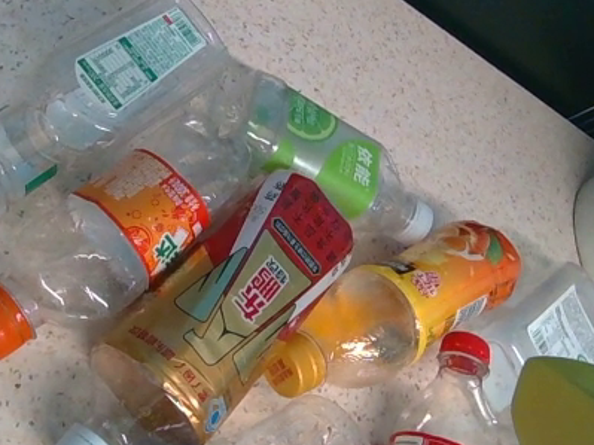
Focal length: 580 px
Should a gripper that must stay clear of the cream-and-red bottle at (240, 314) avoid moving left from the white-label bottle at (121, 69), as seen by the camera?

no

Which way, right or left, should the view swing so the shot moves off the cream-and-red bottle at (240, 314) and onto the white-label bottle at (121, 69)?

left

